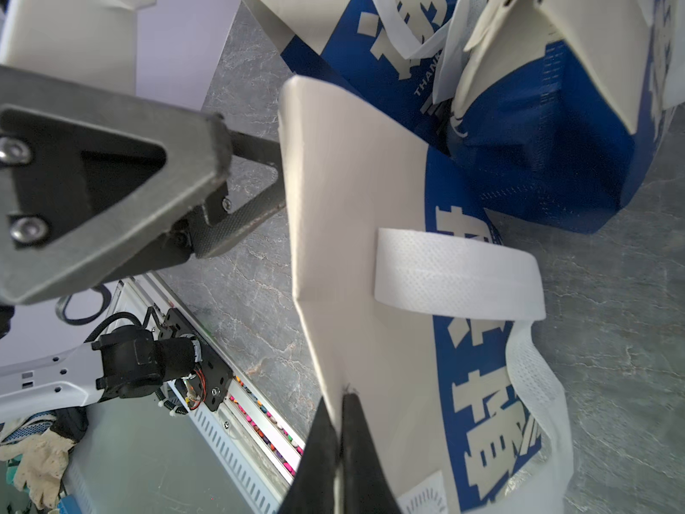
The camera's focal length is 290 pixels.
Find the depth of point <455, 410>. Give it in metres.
Approximately 0.127 metres.

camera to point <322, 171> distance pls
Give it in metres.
Approximately 0.085 metres.

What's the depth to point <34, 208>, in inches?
Approximately 3.0 inches.

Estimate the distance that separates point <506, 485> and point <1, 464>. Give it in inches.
Approximately 44.4 inches.

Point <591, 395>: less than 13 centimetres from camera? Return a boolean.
False

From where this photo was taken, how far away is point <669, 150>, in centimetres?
Approximately 25.0 centimetres.

